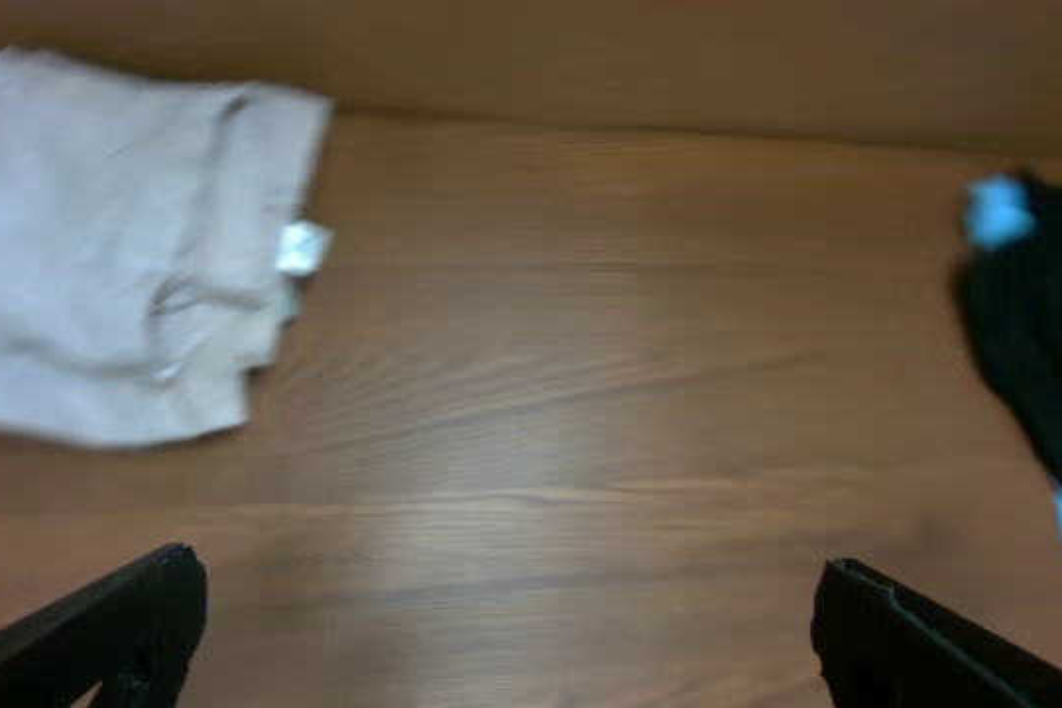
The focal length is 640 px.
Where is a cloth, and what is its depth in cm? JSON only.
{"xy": [93, 195], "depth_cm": 44.1}
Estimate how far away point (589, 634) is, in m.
0.517
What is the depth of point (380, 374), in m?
0.551
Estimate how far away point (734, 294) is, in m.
0.649
